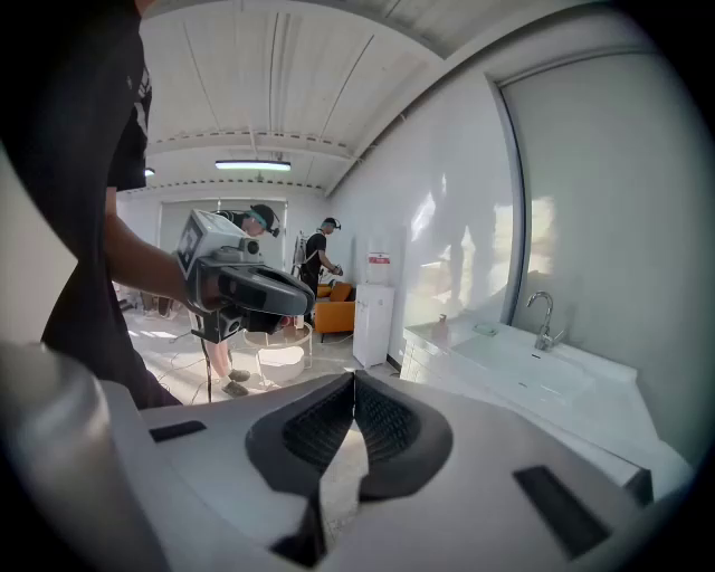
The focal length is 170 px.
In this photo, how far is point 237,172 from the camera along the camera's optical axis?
2.842 metres

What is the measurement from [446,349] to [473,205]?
2.973ft

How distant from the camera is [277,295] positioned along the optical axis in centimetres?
16.5

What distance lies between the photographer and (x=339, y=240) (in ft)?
11.029

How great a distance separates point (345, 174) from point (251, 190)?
2484 mm

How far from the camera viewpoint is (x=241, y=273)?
17.0 centimetres

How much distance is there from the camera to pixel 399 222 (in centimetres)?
160.7

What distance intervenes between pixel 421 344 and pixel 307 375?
127.0 cm

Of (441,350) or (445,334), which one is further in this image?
(445,334)

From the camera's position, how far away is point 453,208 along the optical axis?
1.027 metres

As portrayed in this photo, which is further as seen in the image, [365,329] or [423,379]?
[365,329]

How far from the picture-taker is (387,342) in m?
1.716

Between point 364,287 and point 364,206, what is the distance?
1.354m

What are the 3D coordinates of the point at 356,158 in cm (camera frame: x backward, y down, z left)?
(-232.8, -208.0, 1.6)

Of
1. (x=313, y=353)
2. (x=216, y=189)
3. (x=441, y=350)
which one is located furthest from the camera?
(x=216, y=189)

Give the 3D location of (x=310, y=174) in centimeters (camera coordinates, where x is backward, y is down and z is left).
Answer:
(-331.1, -253.2, 107.2)

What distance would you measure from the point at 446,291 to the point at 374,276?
70.9 centimetres

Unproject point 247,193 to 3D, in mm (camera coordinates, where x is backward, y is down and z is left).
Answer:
(-3503, -2368, 2781)

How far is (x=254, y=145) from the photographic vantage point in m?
1.847

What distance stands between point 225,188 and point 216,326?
5082mm

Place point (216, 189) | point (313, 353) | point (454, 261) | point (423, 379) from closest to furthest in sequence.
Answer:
point (423, 379), point (454, 261), point (313, 353), point (216, 189)

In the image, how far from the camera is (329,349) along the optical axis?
2019 mm

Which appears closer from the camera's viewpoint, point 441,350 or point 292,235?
point 441,350
